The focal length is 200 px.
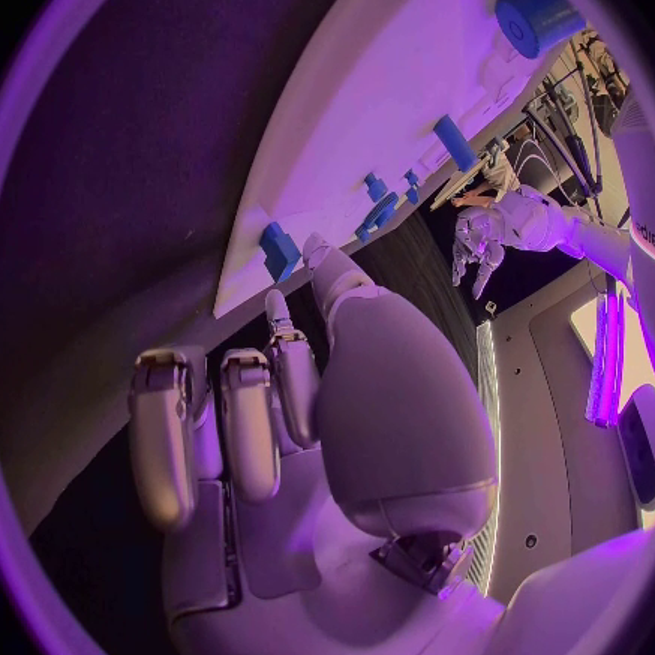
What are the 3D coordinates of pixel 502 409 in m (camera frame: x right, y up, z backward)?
(1.662, -0.628, -1.422)

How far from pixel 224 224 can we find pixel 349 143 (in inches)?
2.77

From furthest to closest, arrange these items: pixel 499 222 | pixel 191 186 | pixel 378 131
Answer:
pixel 499 222, pixel 378 131, pixel 191 186

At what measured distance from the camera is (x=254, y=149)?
0.226 feet

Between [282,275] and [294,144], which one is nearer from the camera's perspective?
[294,144]

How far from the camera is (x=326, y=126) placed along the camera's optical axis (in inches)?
2.38

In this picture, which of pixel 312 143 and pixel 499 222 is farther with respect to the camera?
pixel 499 222

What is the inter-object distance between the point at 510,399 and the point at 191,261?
7.665ft

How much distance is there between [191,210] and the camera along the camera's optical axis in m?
0.068

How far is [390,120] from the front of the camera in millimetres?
79

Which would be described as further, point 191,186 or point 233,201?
point 233,201

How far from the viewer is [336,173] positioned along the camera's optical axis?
0.097m

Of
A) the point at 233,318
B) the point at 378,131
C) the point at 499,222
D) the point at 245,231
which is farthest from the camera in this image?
the point at 499,222

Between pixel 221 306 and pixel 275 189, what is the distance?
10.9cm

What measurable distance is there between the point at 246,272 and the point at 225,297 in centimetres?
2.5

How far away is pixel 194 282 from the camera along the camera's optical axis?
10.9 centimetres

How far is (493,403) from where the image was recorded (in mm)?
1549

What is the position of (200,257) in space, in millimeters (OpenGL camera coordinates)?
(-70, 31, -96)

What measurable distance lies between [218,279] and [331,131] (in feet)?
0.363

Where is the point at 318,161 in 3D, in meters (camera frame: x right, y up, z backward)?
(-0.004, 0.058, -0.077)

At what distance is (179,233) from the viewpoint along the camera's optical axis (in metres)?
0.072

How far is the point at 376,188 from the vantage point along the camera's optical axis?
0.119m

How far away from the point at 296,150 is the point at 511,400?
2.303 metres
